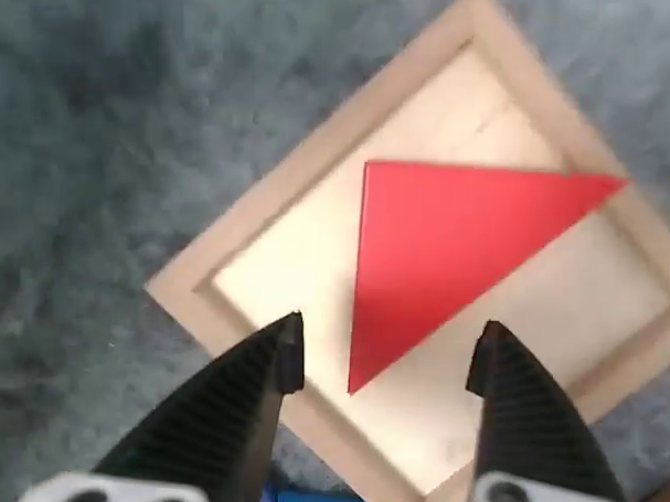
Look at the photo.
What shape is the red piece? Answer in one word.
Triangle

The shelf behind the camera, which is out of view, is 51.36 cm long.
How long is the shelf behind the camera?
51.36 cm

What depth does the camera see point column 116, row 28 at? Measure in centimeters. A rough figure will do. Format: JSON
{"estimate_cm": 14}

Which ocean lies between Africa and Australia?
The Indian Ocean lies between Africa and Australia.

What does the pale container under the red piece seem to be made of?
It seems to be made of wood.

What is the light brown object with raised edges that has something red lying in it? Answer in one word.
Tray

